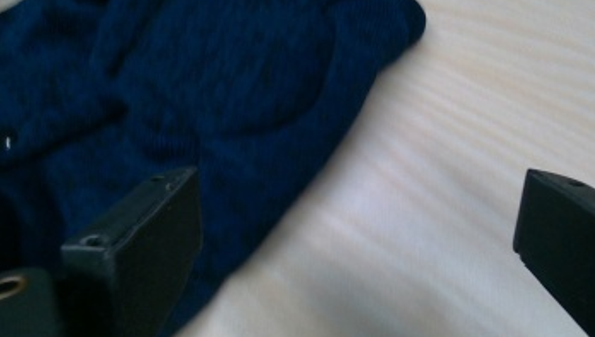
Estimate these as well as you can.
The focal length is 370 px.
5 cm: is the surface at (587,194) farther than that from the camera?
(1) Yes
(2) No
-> 1
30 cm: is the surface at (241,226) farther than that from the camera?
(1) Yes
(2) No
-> 2
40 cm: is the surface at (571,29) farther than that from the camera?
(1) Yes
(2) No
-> 2
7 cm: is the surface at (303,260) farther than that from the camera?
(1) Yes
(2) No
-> 1
